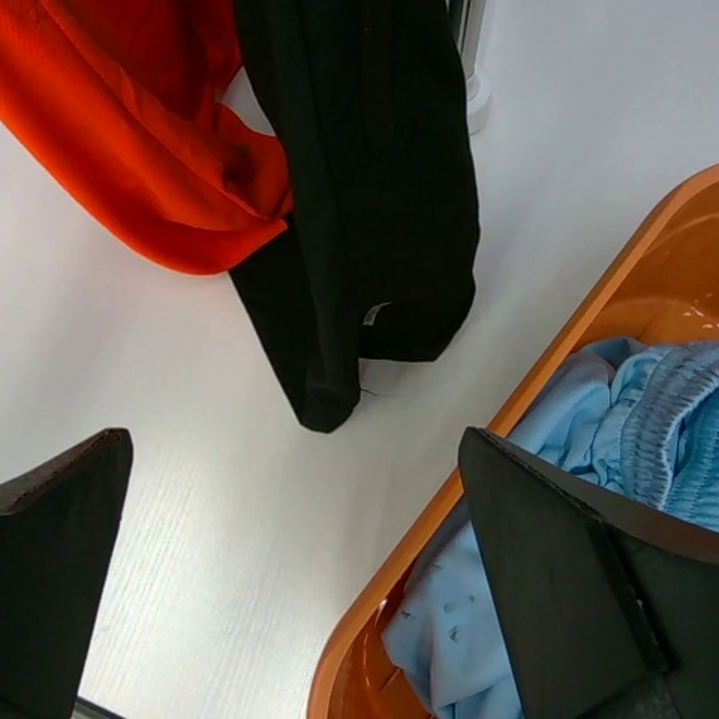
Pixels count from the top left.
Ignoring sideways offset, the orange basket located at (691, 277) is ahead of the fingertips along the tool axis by 20.0 cm.
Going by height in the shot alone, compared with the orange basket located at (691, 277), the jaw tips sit lower.
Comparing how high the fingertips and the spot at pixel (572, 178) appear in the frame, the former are lower.
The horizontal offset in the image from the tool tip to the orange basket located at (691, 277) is 25.3 cm to the right.
